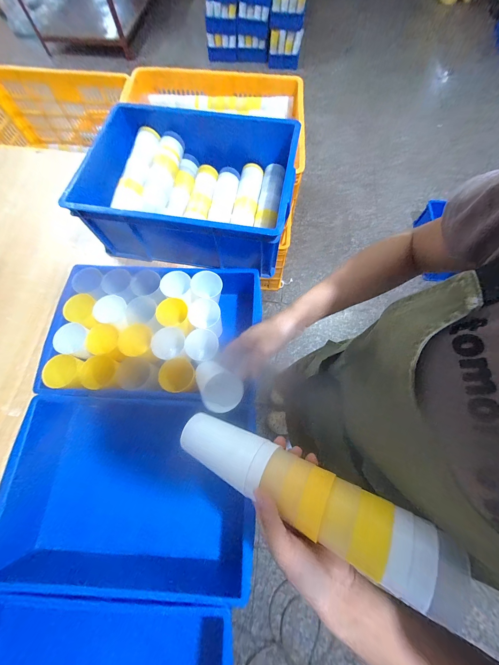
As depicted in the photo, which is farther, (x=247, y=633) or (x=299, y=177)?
(x=247, y=633)

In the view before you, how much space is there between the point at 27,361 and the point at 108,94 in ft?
3.406

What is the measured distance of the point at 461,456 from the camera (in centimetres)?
18.7

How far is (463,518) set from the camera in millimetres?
180

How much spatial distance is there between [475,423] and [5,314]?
2.878ft

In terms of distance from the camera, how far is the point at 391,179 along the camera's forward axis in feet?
5.454

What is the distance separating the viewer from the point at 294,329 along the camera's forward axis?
35.7cm

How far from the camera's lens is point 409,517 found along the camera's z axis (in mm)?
218

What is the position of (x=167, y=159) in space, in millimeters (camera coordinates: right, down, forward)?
(-207, -437, 622)

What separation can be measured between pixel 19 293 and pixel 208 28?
8.415 feet

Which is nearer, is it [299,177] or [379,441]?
[379,441]

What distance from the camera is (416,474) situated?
0.695 feet

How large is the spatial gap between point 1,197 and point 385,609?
1.175 meters

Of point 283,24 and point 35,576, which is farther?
point 283,24

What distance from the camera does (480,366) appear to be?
7.53 inches

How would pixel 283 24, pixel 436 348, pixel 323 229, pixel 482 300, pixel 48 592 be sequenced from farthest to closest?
pixel 283 24 → pixel 323 229 → pixel 48 592 → pixel 436 348 → pixel 482 300

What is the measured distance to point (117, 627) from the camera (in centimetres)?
48.8

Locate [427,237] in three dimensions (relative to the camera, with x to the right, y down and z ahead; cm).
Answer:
(24.6, -13.2, 34.0)

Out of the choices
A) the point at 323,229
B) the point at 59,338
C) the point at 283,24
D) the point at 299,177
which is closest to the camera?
the point at 59,338

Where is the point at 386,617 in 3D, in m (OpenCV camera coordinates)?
(0.123, 0.257, 0.221)

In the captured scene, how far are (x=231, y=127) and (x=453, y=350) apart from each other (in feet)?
2.358

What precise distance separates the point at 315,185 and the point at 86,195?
5.252 ft

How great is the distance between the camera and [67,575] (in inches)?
14.44
